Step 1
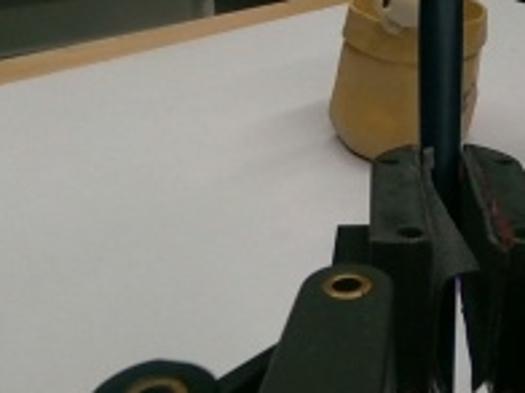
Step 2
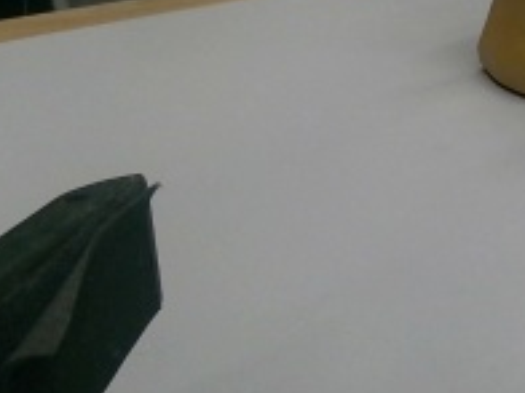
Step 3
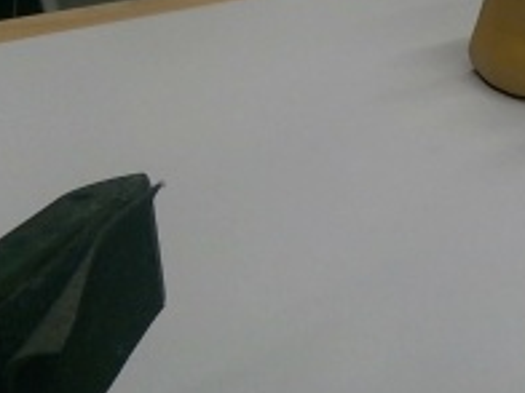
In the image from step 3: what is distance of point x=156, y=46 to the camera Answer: approx. 0.394 metres
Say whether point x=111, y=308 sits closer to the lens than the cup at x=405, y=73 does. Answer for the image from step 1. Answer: yep
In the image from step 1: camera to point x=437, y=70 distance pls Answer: approx. 0.087 metres
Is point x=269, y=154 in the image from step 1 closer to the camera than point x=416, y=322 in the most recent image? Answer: nope
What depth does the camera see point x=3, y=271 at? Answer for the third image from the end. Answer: approx. 0.265 metres
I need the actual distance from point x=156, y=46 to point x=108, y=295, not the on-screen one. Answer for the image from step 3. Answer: approx. 0.335 metres
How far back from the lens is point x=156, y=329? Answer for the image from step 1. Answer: approx. 0.230 metres
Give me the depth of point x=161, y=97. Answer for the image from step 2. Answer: approx. 0.338 metres
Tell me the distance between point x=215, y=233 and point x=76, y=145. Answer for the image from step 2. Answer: approx. 0.100 metres
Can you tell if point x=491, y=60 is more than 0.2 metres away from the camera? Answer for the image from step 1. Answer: yep
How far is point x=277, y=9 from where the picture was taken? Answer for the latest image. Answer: approx. 0.442 metres
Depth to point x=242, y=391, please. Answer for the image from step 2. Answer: approx. 0.184 metres
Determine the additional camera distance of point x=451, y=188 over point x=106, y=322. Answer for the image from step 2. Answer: approx. 0.171 metres
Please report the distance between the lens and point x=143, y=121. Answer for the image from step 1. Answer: approx. 0.370 metres
